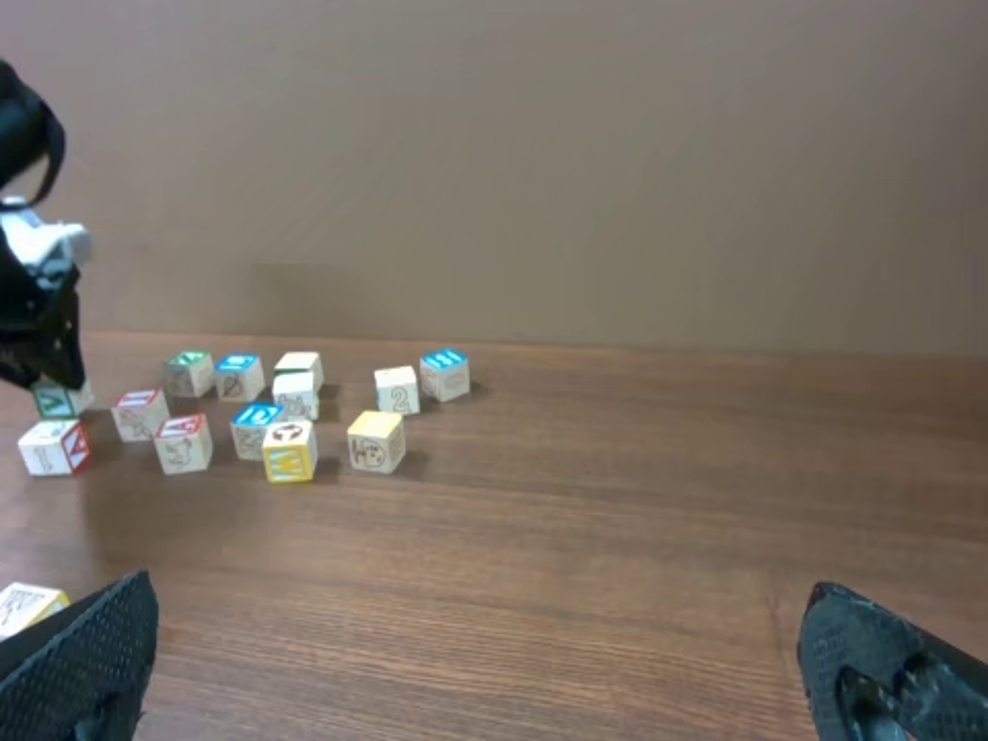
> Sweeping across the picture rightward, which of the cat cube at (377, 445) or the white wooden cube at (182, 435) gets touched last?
the cat cube
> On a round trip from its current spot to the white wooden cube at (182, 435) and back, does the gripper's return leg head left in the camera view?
no
